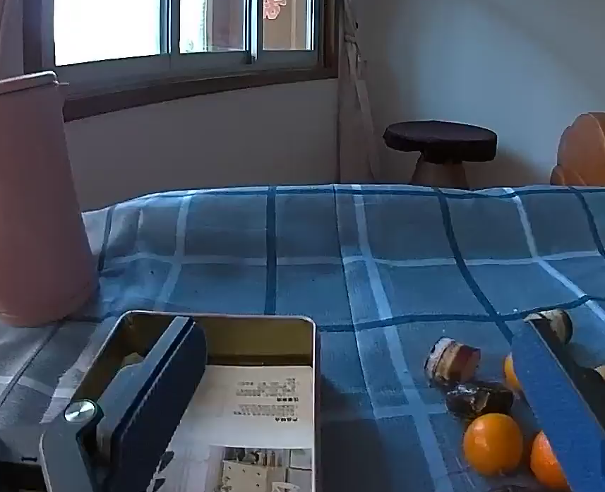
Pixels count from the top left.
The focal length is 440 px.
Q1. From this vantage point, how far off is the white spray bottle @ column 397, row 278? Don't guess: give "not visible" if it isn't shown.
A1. not visible

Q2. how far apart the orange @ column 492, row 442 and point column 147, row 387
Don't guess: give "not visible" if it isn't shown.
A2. 201 millimeters

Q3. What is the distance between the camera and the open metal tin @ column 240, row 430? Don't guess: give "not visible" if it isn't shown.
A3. 267 millimeters

